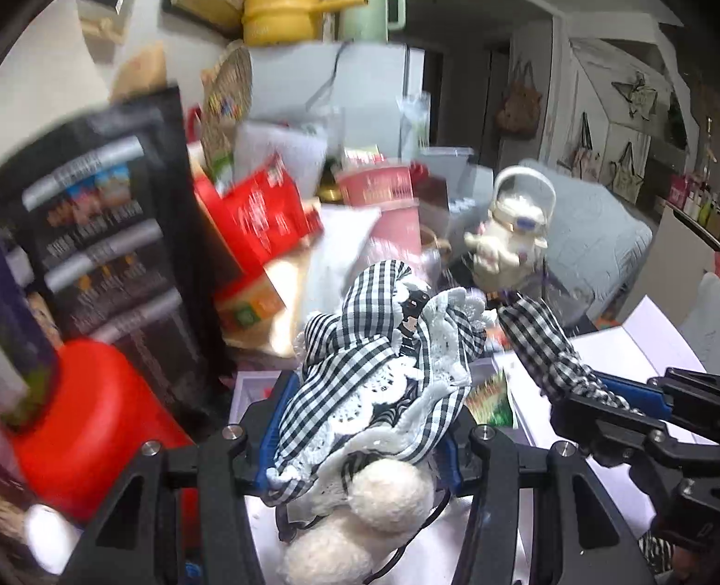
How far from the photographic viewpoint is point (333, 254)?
264mm

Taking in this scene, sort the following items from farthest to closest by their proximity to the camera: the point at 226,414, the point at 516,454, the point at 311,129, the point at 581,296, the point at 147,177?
1. the point at 311,129
2. the point at 581,296
3. the point at 226,414
4. the point at 147,177
5. the point at 516,454

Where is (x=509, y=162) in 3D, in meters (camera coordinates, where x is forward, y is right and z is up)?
(1.886, 1.194, 1.043)

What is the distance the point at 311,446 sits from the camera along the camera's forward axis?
0.070 metres

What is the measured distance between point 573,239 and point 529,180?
8.78 inches

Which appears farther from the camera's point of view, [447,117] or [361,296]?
[447,117]

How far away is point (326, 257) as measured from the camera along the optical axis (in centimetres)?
26.7

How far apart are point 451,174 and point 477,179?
0.276 feet

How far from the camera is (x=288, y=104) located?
656mm

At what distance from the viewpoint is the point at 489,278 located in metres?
0.377

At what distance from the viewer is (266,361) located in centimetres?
23.0

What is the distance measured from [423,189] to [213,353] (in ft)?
1.148

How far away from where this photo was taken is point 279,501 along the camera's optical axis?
0.066 meters

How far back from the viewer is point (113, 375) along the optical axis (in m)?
0.091

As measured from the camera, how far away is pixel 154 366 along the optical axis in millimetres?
161

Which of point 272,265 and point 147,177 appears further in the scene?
point 272,265

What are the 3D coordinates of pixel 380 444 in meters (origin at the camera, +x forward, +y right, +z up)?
(0.067, 0.005, -0.040)

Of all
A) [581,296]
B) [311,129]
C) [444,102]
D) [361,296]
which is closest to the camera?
[361,296]

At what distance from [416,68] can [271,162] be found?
0.637 m

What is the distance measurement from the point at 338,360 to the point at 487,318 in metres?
0.064

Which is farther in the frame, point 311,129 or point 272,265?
point 311,129

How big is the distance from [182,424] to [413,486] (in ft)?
0.710

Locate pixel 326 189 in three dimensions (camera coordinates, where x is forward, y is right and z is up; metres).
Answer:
(0.375, -0.045, 0.143)
